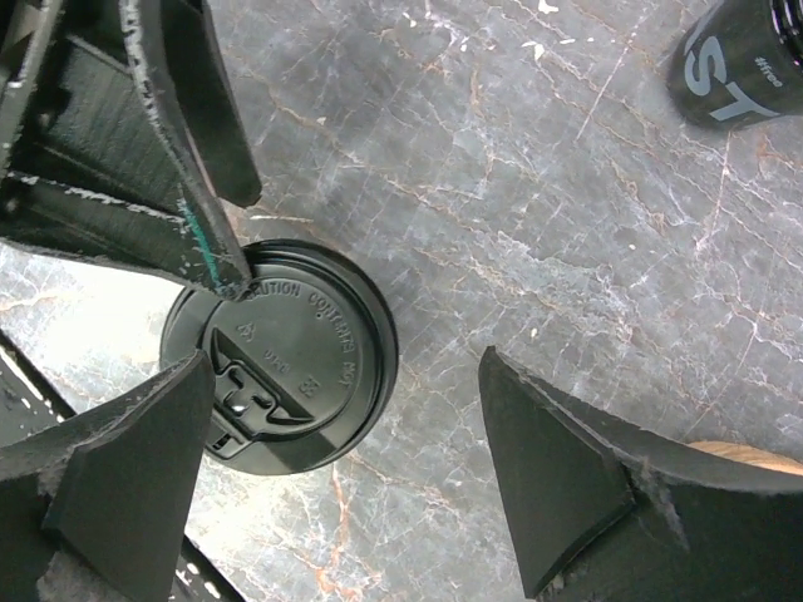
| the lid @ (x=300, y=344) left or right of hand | left |
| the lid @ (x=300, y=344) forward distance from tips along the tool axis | 3.3 centimeters |
